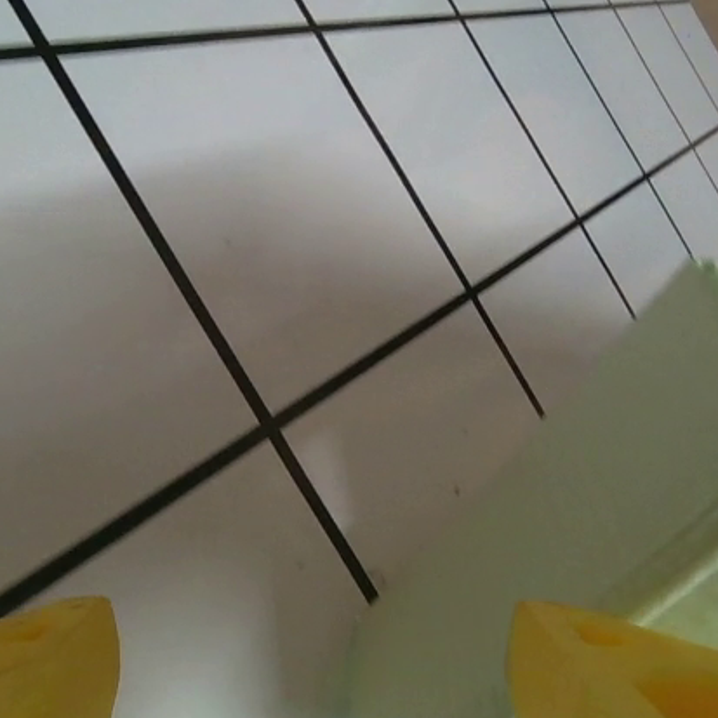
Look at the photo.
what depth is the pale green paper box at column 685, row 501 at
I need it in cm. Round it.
9 cm
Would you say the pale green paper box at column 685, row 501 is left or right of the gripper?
right
